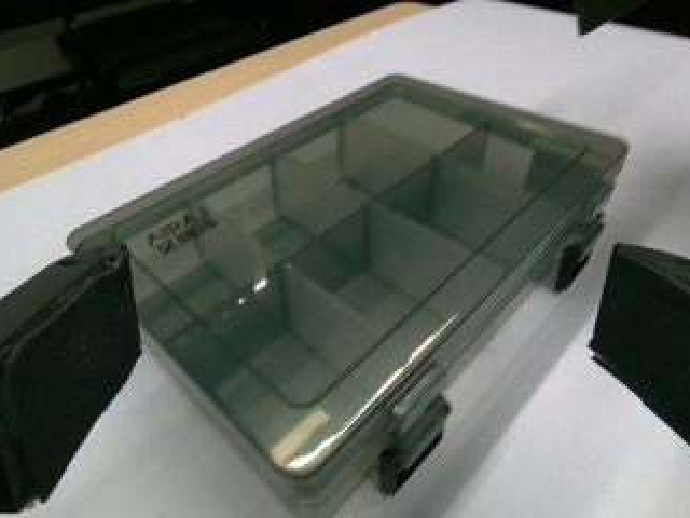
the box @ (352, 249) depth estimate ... 8 in
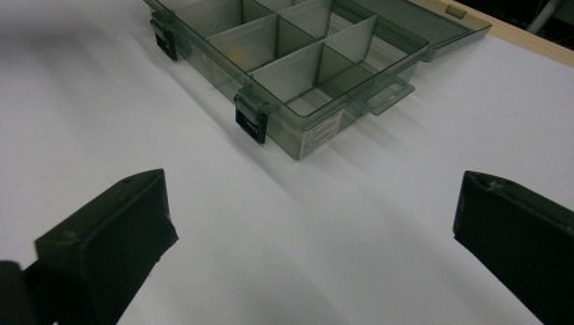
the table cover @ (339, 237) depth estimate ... 6 in
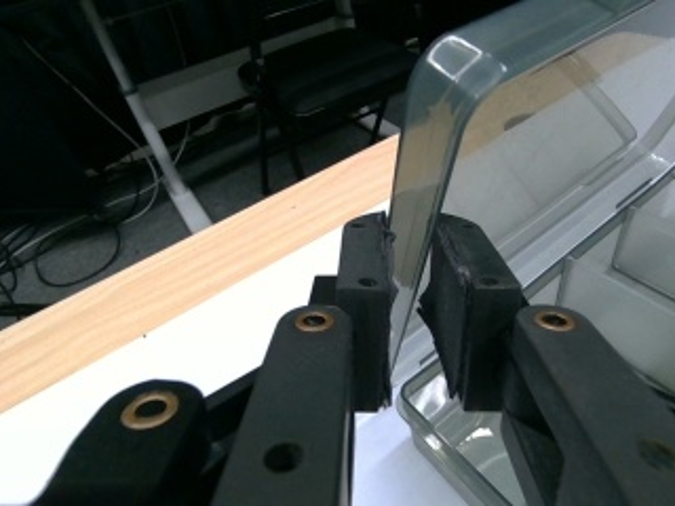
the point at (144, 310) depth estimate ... 12 in
